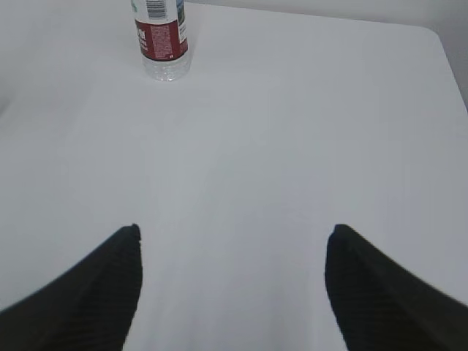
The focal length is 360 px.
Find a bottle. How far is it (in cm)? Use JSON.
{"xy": [159, 18], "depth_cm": 42.4}
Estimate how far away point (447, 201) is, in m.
0.39
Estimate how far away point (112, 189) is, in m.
0.38
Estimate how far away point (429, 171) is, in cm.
41.1
